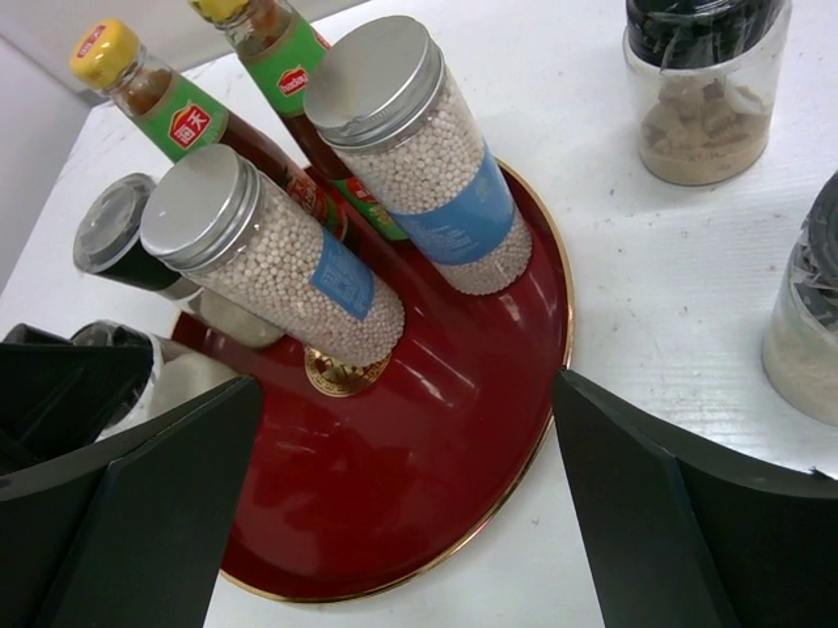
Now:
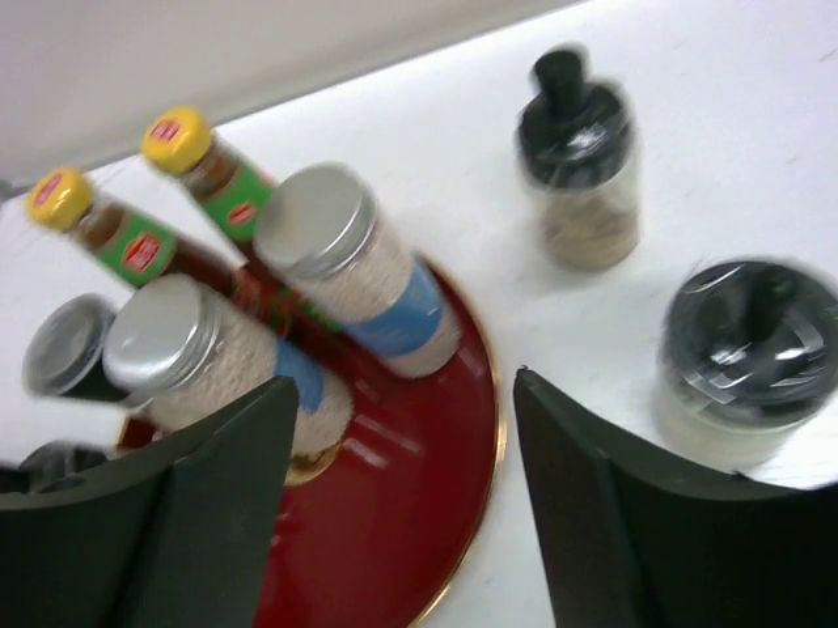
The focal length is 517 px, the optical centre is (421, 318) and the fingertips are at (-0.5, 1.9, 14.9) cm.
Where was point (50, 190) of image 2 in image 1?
[92, 42]
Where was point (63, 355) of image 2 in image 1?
[108, 231]
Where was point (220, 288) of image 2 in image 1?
[271, 174]
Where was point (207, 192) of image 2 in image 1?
[255, 51]
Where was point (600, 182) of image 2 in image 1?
[730, 55]
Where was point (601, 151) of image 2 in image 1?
[742, 5]
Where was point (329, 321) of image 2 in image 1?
[384, 220]
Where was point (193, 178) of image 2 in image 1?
[240, 32]
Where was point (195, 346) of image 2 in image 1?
[229, 219]
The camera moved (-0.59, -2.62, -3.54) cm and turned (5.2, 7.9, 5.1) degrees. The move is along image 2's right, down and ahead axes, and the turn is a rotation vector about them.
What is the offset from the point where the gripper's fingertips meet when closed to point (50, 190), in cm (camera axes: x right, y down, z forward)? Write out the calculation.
Same point in image 1: (92, 42)
Lens distortion: small
Corrected for the turn = (92, 42) rotated by (-5.2, -7.9, -5.1) degrees = (-25, 109)
Disparity in y = 109 - 190 = -81 px
Pixels from centre = 109 - 318 = -209 px
Depth = (focal length × move down - pixels from centre × move ahead) / disparity = (517 × (-2.62) - (-209) × (-3.54)) / (-81) = (-1354.54 - 739.86) / (-81) = -2094.4 / (-81) = 25.9 cm
Right of the camera ≈ -18.9 cm
Down from the camera ≈ -6.5 cm
Offset = (right, down, depth) - fingertips = (-18.9, -6.5, 25.9) - (-0.5, 1.9, 14.9) = (-18.4, -8.4, 11.0) cm
Between the fingers? no
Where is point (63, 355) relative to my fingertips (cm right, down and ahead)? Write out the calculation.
Same point in image 1: (108, 231)
Lens distortion: small
Corrected for the turn = (108, 231) rotated by (-5.2, -7.9, -5.1) degrees = (-1, 306)
Disparity in x = -1 - 63 = -64 px
Pixels from centre = -1 - 421 = -422 px
Depth = (focal length × move right - pixels from centre × move ahead) / disparity = (517 × (-0.59) - (-422) × (-3.54)) / (-64) = (-305.03 - 1493.88) / (-64) = -1798.91 / (-64) = 28.1 cm
Right of the camera ≈ -19.7 cm
Down from the camera ≈ 2.0 cm
Offset = (right, down, depth) - fingertips = (-19.7, 2.0, 28.1) - (-0.5, 1.9, 14.9) = (-19.2, 0.1, 13.2) cm
Between the fingers? no
